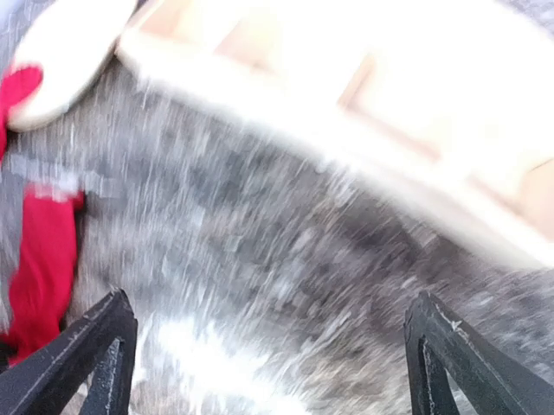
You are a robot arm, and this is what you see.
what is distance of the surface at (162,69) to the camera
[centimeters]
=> Approximately 18.2cm.
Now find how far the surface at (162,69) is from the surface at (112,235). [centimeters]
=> Close to 12.4cm.
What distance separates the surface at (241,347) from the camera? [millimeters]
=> 169mm from the camera.
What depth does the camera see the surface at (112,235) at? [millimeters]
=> Its depth is about 196mm.
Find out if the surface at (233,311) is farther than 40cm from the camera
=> No.
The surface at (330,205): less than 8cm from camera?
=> No.
